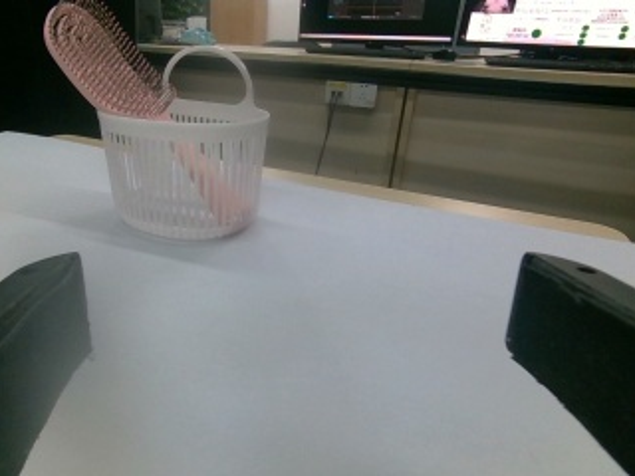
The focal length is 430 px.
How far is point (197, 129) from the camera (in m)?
0.297
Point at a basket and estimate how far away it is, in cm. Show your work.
Location: (183, 159)
Edge pixels: (108, 160), (266, 130)
Size in pixels = sqrt((266 - 108)^2 + (160 - 130)^2) = 161 px
Real size: about 12.6 cm
Distance = focal length * real size / size in pixels = 430 * 12.6 / 161 = 33.7 cm
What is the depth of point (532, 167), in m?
1.342
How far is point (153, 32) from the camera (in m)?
2.057
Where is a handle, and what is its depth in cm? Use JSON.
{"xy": [203, 48], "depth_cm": 36.1}
